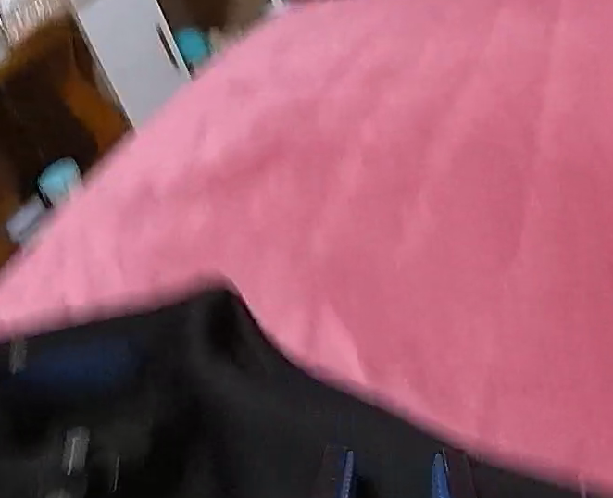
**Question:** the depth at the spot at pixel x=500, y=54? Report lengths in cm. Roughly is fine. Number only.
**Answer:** 36

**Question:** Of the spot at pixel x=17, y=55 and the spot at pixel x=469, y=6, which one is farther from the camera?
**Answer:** spot at pixel x=17, y=55

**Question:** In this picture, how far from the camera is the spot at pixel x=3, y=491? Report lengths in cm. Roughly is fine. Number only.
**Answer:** 12

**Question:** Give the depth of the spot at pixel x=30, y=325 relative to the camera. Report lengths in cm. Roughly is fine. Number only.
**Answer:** 33

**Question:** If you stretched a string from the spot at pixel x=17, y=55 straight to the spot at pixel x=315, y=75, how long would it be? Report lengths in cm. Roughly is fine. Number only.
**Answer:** 105

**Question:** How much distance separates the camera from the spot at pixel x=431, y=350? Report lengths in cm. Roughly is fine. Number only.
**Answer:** 19

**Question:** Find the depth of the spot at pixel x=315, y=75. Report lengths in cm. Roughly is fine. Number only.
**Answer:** 44

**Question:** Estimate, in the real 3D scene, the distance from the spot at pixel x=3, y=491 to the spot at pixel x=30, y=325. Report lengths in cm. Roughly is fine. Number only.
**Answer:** 22

